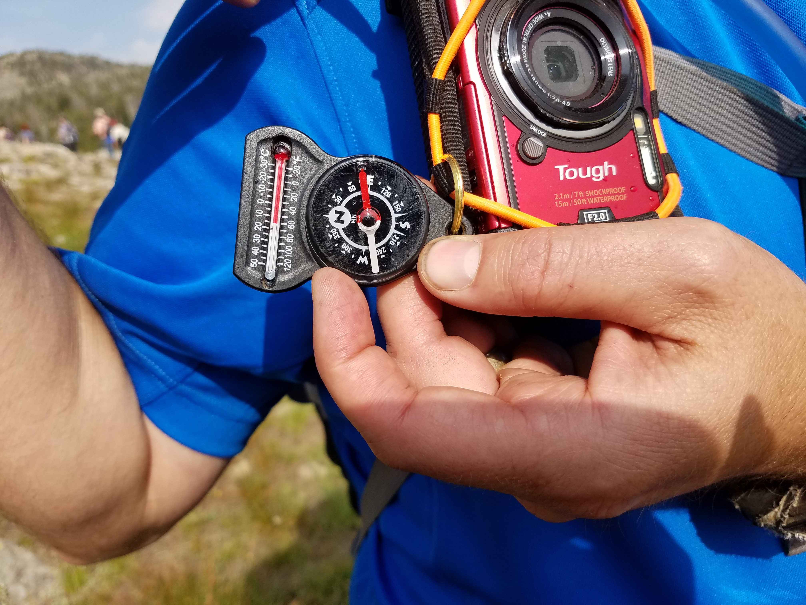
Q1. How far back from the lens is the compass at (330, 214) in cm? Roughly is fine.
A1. 18 cm

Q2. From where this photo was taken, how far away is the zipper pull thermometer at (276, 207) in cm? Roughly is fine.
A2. 18 cm

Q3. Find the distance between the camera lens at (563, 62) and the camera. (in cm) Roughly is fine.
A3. 19 cm

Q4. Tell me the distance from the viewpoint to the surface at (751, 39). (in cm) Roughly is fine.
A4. 20 cm

